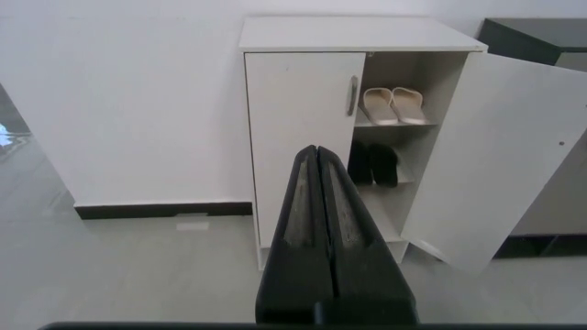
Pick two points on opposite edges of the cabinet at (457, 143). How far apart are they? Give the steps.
True span: about 57.7 cm
Edge pixels: (251, 142), (573, 145)
Span in pixels = sqrt((573 - 251)^2 + (145 - 142)^2) = 322 px
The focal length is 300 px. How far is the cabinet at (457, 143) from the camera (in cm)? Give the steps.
Depth = focal length * true span / span in pixels = 300 * 57.7 / 322 = 53.8 cm
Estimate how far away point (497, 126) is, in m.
0.56
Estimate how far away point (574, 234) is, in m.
0.88
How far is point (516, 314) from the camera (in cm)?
80.0
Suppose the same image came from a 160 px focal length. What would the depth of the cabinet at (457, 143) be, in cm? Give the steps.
Depth = focal length * true span / span in pixels = 160 * 57.7 / 322 = 28.7 cm
